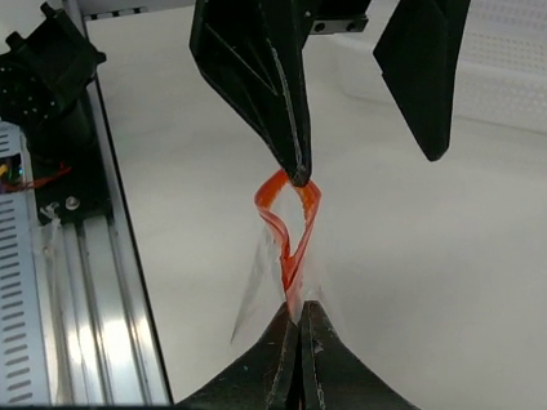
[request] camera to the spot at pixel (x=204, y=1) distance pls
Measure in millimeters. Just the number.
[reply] 219
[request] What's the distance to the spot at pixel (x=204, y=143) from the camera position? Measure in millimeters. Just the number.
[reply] 585
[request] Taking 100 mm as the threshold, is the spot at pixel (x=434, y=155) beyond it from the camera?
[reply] yes
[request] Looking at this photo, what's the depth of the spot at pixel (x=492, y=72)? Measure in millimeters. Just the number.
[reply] 514
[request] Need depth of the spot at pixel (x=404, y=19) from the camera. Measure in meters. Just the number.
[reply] 0.254
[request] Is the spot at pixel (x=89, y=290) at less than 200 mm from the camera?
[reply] no
